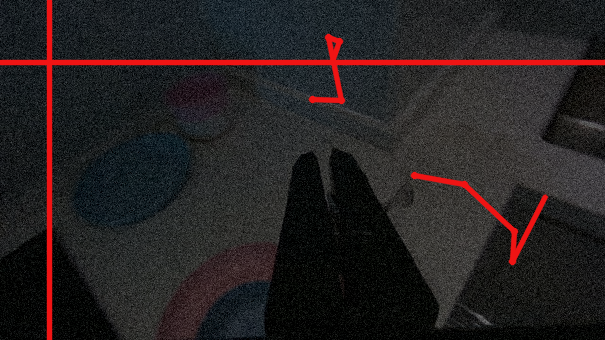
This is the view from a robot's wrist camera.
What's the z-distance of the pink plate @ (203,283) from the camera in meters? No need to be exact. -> 0.38 metres.
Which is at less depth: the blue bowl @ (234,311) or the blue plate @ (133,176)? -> The blue bowl.
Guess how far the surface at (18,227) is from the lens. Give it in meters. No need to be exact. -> 0.51 metres.
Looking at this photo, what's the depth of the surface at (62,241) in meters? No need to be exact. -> 0.47 metres.
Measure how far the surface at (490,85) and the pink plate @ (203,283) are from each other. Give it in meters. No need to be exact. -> 0.56 metres.
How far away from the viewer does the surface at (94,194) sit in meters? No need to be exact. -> 0.52 metres.
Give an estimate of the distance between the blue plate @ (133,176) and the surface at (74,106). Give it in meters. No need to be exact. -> 0.16 metres.
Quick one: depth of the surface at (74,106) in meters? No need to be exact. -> 0.53 metres.
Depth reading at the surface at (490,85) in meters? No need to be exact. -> 0.53 metres.
